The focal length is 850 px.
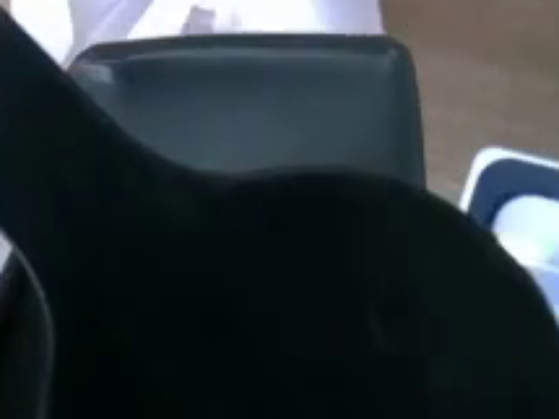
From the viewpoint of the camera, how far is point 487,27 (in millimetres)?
428

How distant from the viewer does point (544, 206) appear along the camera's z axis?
0.327 metres

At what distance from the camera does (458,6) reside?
0.435 meters

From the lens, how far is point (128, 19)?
424 millimetres

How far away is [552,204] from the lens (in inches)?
12.89
